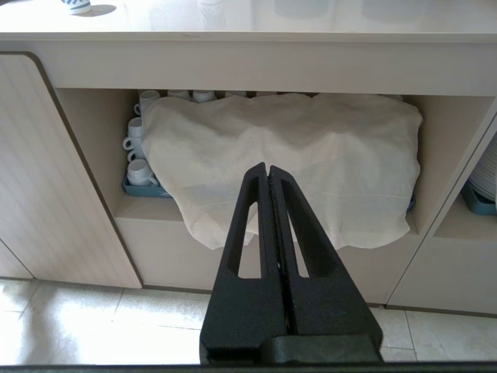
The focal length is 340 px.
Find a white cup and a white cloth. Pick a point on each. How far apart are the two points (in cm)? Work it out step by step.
White cup: pixel (140, 172), depth ≈ 93.3 cm
White cloth: pixel (338, 138), depth ≈ 78.9 cm
Difference in the image plane ≈ 50.9 cm
Depth difference = 93.3 − 78.9 = 14.4 cm
Distance = √(difference in the image plane² + depth difference²) = √(50.9² + 14.4²) = 52.9 cm
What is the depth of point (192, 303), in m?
1.154
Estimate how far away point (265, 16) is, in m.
0.579
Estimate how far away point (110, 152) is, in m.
0.884
